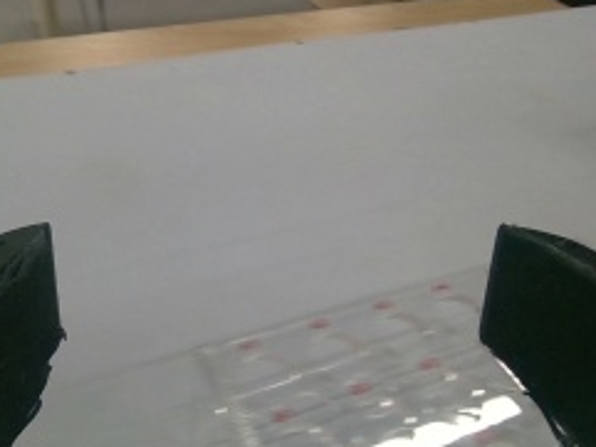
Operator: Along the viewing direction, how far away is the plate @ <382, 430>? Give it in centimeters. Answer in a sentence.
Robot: I'd estimate 22.4 centimeters.
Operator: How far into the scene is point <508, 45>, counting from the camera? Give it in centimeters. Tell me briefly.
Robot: Roughly 54.4 centimeters from the viewpoint.
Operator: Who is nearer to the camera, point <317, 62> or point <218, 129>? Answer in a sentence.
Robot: Point <218, 129> is the nearer one.
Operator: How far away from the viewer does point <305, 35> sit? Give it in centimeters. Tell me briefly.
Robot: Estimated at 54.3 centimeters.
